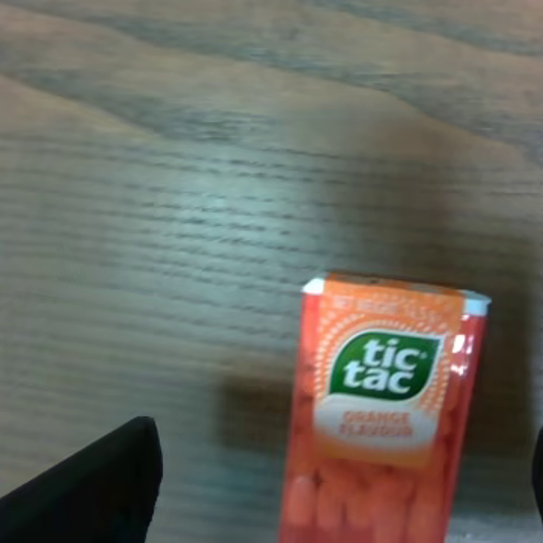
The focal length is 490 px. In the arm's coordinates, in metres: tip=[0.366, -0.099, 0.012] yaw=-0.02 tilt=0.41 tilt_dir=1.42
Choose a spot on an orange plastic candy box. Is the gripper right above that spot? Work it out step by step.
Orange plastic candy box: at (392, 332)
Where the gripper would land: (337, 443)
Error right in the image: about 0.012 m
Error up in the image: about 0.024 m
Image right, in the arm's axes = (cos(yaw), sin(yaw)) = (cos(-0.02), sin(-0.02)) = (1.000, -0.020)
Image up, in the arm's axes = (-sin(yaw), cos(yaw)) = (0.020, 1.000)
Move = error right * image right + error up * image up = 0.012 * (1.000, -0.020) + 0.024 * (0.020, 1.000) = (0.012, 0.024) m
Goal = tip + move = (0.366, -0.099) + (0.012, 0.024) = (0.378, -0.075) m
Length of the move = sqrt(0.012^2 + 0.024^2) = 0.027 m
Lined up (within 0.02 m)? 0.027 >= 0.02, so no
